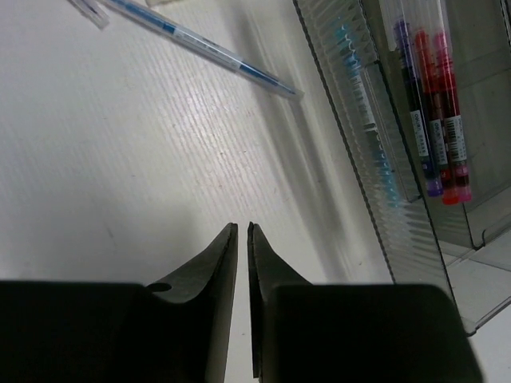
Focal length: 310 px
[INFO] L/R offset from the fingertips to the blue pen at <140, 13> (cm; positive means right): -7
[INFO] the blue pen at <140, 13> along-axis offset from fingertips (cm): 14
